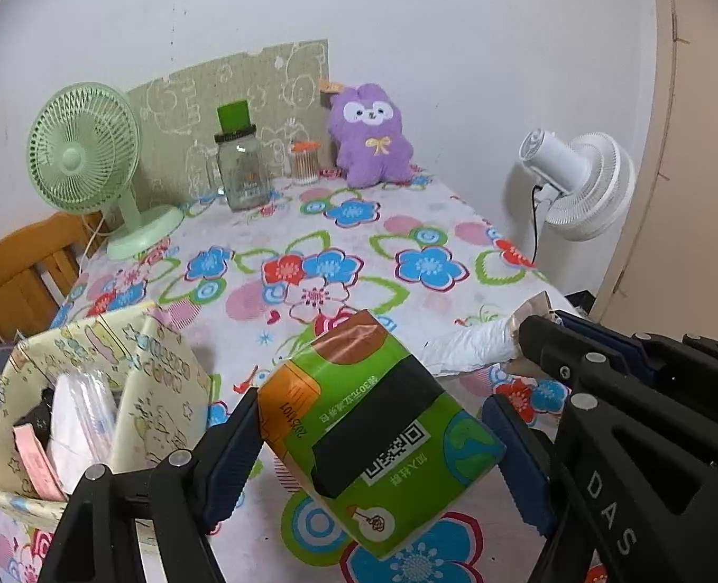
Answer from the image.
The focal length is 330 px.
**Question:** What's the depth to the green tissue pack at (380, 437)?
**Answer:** It's about 9.0 centimetres away.

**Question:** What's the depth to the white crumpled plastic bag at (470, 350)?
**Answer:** It's about 14.2 centimetres away.

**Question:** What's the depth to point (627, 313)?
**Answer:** It's about 97.7 centimetres away.

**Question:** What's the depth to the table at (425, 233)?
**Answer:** It's about 41.5 centimetres away.

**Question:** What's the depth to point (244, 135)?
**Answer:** It's about 45.7 centimetres away.

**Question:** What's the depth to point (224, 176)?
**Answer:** It's about 48.9 centimetres away.

